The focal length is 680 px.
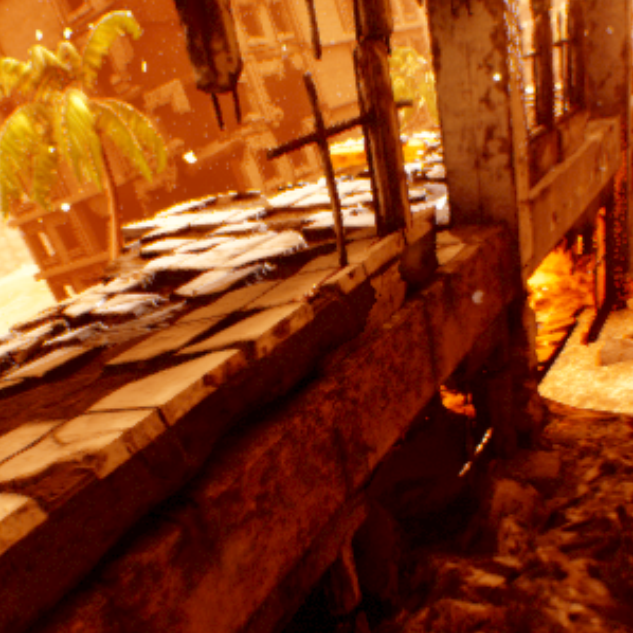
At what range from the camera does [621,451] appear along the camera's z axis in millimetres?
6235

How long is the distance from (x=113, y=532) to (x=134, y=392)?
712 millimetres

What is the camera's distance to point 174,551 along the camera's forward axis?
2.55m

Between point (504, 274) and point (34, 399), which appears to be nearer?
point (34, 399)

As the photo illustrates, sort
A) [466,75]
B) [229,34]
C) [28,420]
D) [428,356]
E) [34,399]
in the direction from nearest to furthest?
1. [229,34]
2. [28,420]
3. [34,399]
4. [428,356]
5. [466,75]

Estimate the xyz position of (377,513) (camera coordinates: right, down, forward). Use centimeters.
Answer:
(46, 148, 490)

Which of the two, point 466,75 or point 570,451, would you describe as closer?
point 466,75

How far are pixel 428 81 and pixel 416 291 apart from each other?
103 feet

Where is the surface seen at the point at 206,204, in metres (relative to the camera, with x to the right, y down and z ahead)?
(-1.49, -1.47, 9.49)

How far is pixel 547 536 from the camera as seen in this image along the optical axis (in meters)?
5.31

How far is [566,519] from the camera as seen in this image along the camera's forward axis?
17.9 ft

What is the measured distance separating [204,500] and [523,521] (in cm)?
372

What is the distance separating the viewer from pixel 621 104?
947cm

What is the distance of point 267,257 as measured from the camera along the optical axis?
19.9ft

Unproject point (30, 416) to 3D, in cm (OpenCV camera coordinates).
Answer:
(-146, 53, 347)

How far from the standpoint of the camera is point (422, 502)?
20.7ft

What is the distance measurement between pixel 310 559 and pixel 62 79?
23.3m

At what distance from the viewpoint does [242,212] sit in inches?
325

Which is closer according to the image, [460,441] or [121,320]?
[121,320]

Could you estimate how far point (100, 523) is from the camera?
2.34 meters

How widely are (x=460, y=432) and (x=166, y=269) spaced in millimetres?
3342

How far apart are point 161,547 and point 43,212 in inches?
1483

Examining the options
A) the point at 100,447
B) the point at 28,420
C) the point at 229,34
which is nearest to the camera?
the point at 100,447
